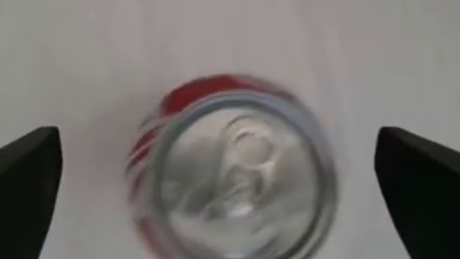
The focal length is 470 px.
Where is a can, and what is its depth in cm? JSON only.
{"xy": [232, 178], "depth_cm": 24.6}
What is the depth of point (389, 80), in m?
0.255
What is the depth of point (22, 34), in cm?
24.8
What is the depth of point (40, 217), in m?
0.089
